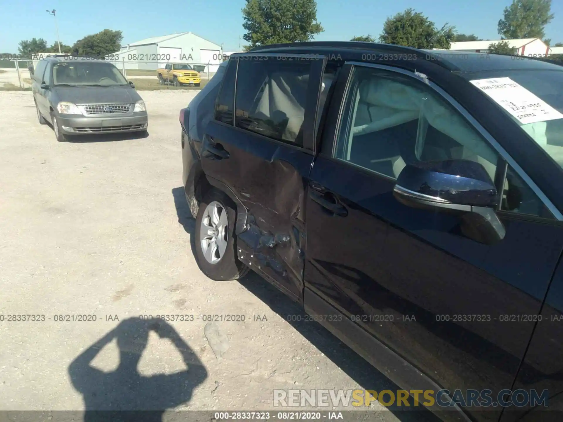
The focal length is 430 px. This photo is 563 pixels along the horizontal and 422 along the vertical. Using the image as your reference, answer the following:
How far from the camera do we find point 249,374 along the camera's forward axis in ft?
9.25

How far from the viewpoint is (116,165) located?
7.69m

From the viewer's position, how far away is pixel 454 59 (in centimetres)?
223

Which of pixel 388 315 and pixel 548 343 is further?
pixel 388 315

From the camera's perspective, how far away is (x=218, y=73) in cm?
391

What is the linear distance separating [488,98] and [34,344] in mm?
3243

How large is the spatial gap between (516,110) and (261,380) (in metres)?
2.12

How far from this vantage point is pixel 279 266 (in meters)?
2.93

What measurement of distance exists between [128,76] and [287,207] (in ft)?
130

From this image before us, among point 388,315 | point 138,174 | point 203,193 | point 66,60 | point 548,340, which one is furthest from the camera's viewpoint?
point 66,60

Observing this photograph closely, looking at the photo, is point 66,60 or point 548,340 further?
point 66,60

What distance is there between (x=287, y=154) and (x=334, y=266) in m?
0.80

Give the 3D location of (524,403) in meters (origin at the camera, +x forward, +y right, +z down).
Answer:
(1.57, 0.88, 0.70)

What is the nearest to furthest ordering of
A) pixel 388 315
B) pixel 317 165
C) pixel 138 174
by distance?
pixel 388 315 < pixel 317 165 < pixel 138 174

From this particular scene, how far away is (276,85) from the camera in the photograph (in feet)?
10.1

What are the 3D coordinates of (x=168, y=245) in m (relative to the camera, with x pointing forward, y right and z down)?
(4.61, -1.21, 0.37)

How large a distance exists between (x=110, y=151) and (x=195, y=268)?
564 cm

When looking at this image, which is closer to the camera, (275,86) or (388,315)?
(388,315)

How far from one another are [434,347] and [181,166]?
653 cm

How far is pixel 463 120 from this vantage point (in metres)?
1.92

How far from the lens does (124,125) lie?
9.49 meters

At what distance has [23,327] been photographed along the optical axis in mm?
3227

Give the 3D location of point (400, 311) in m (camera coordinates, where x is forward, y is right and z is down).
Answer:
(2.03, 0.56, 0.47)
